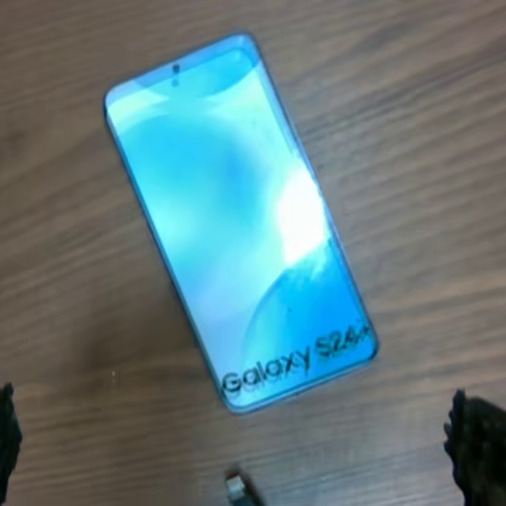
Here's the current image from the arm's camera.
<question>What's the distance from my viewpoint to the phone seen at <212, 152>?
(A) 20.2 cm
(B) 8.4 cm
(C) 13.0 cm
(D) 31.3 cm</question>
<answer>A</answer>
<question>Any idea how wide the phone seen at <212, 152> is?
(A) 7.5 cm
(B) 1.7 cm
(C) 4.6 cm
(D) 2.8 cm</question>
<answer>A</answer>
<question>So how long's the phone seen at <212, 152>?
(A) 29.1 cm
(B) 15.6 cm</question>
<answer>B</answer>
